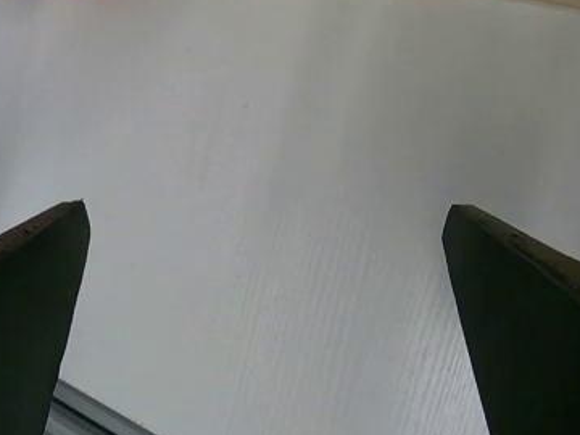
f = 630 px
1. In terms of depth, which comes first from the camera: the surface at column 542, row 197 or the surface at column 258, row 118? Use a full sentence.
Of the surface at column 542, row 197 and the surface at column 258, row 118, the lower depth value goes to the surface at column 542, row 197.
2. please estimate depth for the surface at column 506, row 47
Give it in cm. Use a full sentence.
The depth at the surface at column 506, row 47 is 32.6cm.
3. Which is more close to camera, the surface at column 564, row 100 or the surface at column 287, row 105? Use a full sentence.
Between the surface at column 287, row 105 and the surface at column 564, row 100, the nearer to the camera turns out to be the surface at column 564, row 100.
4. Depth estimate for the surface at column 207, row 28, please. Give it in cm. Use a full sentence.
From where the picture was taken, the surface at column 207, row 28 is about 40.5cm away.
